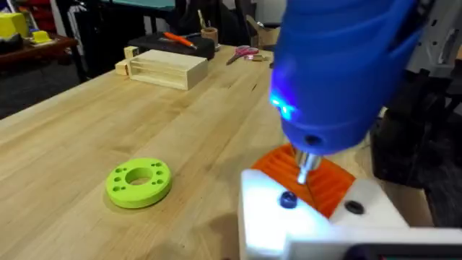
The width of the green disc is nine centimetres.
